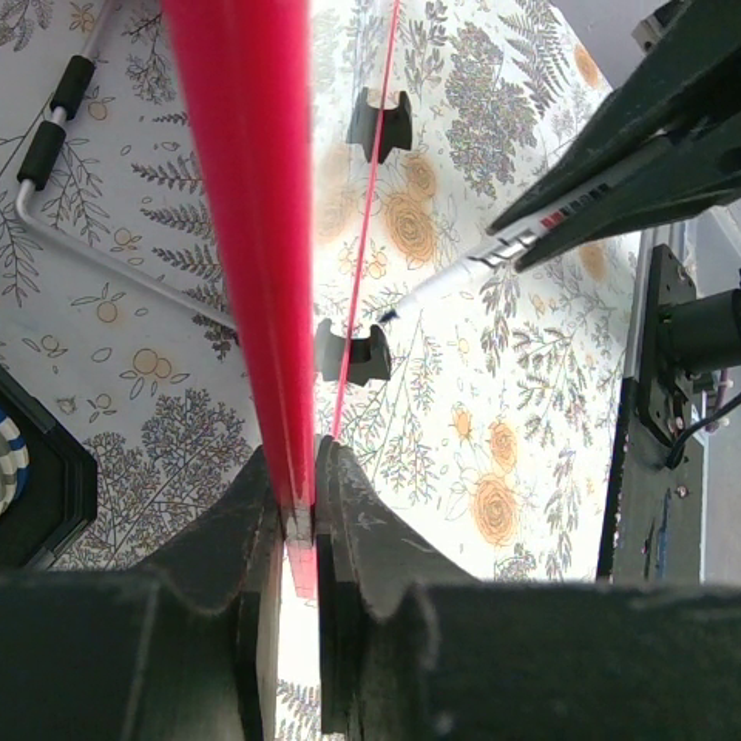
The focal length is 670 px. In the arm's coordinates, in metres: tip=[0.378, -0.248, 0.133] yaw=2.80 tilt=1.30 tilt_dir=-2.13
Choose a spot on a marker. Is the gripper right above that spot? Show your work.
Marker: at (516, 238)
Going straight down, the gripper lands at: (106, 519)
Gap right in the image ≈ 0.090 m
Gap up in the image ≈ 0.093 m
Image right, in the arm's axes = (cos(yaw), sin(yaw)) = (cos(2.80), sin(2.80)) = (-0.942, 0.335)
Image up, in the arm's axes = (-sin(yaw), cos(yaw)) = (-0.335, -0.942)
Move = gap right × image right + gap up × image up = 0.090 × (-0.942, 0.335) + 0.093 × (-0.335, -0.942) = (-0.116, -0.057) m
Target = tip + move = (0.378, -0.248) + (-0.116, -0.057) = (0.262, -0.305) m
Length of the move = √((-0.116)² + (-0.057)²) = 0.129 m
Lined up (within 0.02 m)? 0.129 ≥ 0.02, so no
